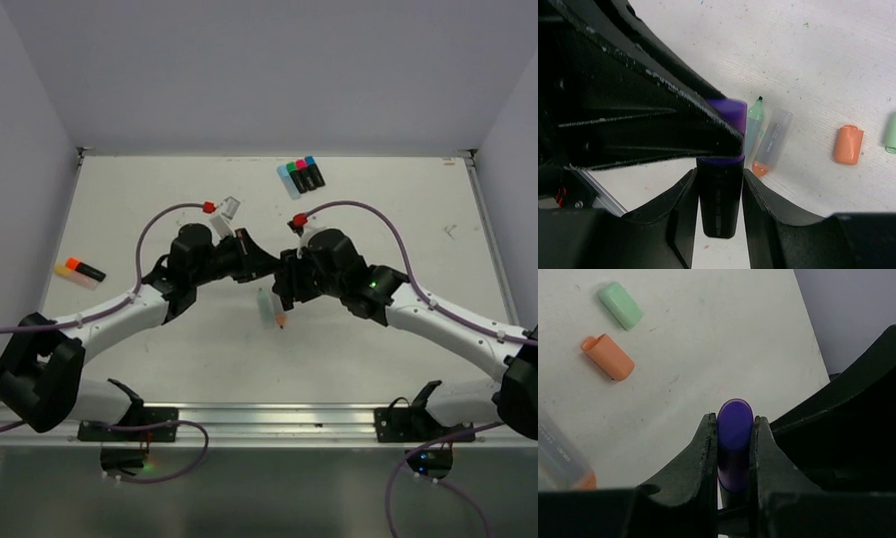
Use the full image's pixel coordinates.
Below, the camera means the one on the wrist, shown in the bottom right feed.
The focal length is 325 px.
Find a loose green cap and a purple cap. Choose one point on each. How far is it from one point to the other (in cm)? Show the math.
Loose green cap: pixel (620, 305), depth ~ 29.3 cm
Purple cap: pixel (735, 429), depth ~ 12.8 cm
Gap across the image ~ 14.2 cm
Depth gap = 29.3 - 12.8 = 16.5 cm
Total distance = sqrt(gap across the image**2 + depth gap**2) = sqrt(14.2**2 + 16.5**2) = 21.8 cm
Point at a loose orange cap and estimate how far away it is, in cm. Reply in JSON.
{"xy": [608, 356], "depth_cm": 27.6}
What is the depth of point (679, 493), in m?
0.067
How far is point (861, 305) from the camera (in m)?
0.683
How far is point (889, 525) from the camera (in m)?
0.032
